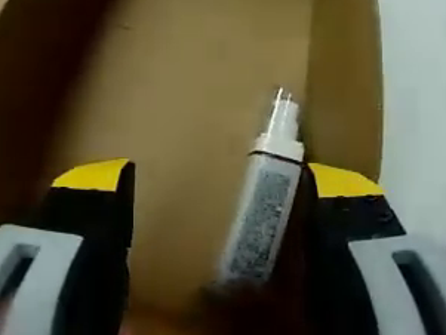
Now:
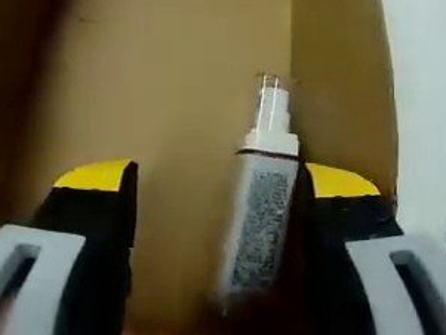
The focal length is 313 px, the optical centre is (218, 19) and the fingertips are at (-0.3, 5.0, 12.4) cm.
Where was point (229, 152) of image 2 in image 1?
[241, 153]
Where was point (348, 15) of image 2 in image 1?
[355, 40]
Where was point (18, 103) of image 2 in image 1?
[57, 96]
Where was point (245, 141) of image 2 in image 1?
[255, 144]
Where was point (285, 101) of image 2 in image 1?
[294, 112]
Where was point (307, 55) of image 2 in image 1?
[320, 74]
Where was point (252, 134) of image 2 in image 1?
[263, 137]
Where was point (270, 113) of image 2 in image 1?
[280, 121]
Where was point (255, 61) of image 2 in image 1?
[274, 75]
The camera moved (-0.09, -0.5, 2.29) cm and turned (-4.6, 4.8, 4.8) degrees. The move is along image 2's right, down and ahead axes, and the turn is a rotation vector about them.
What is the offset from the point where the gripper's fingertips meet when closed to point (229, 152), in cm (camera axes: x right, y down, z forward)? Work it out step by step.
Match in image 1: (241, 153)
Lens distortion: too large to triangulate
Estimated depth ~ 15.6 cm
Right of the camera ~ 0.6 cm
Down from the camera ~ 7.1 cm
From the fingertips = (right, down, depth) - fingertips = (0.6, 7.1, 15.6) - (-0.3, 5.0, 12.4) = (0.9, 2.1, 3.2) cm
Would closing now pinch that exact spot? no
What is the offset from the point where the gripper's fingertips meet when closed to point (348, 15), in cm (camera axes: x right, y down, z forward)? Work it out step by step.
Match in image 1: (355, 40)
Lens distortion: too large to triangulate
Estimated depth ~ 13.1 cm
Right of the camera ~ 5.8 cm
Down from the camera ~ -0.2 cm
From the fingertips = (right, down, depth) - fingertips = (5.8, -0.2, 13.1) - (-0.3, 5.0, 12.4) = (6.1, -5.2, 0.7) cm
Would closing now pinch that exact spot? no
